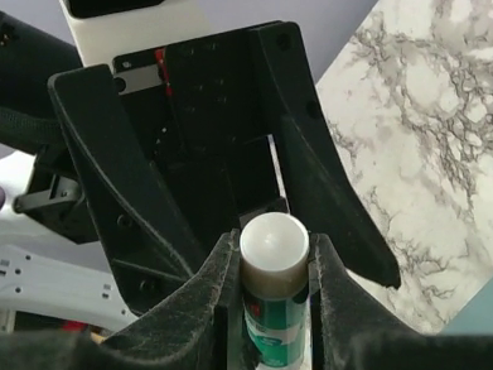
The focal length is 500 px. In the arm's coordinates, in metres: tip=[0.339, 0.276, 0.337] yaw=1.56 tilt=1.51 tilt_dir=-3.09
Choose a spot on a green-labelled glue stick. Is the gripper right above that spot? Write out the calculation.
Green-labelled glue stick: pixel (272, 243)
Going straight down, the gripper lands at: (390, 288)
Gap right in the image ≈ 0.016 m, ignoring height (the point only appears left of the landing spot because of the viewpoint)
Gap up in the image ≈ -0.012 m, ignoring height (the point only appears above the landing spot because of the viewpoint)
Image right, in the arm's axes = (cos(yaw), sin(yaw)) = (cos(1.56), sin(1.56)) = (0.011, 1.000)
Image up, in the arm's axes = (-sin(yaw), cos(yaw)) = (-1.000, 0.011)
Move = gap right × image right + gap up × image up = 0.016 × (0.011, 1.000) + (-0.012) × (-1.000, 0.011) = (0.012, 0.016) m
Goal = tip + move = (0.339, 0.276) + (0.012, 0.016) = (0.351, 0.292) m
Distance to move = √(0.012² + 0.016²) = 0.02000 m
Lined up (within 0.02 m)? 0.02000 ≥ 0.02, so no
